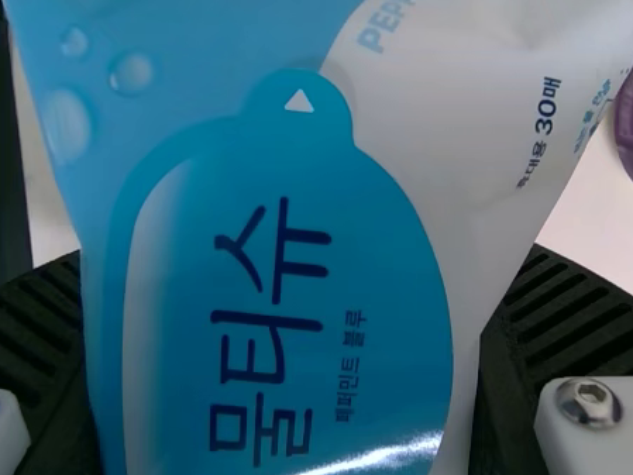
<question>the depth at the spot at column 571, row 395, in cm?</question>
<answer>6.2</answer>
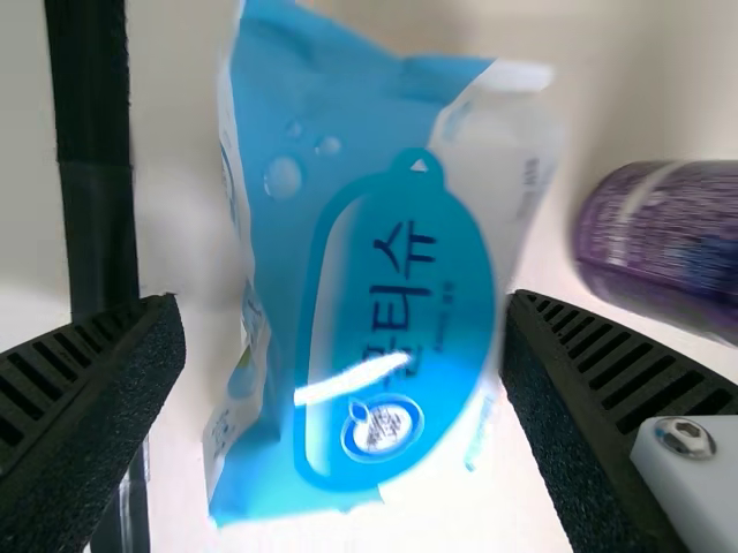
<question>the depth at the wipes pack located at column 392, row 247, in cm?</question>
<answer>9.2</answer>
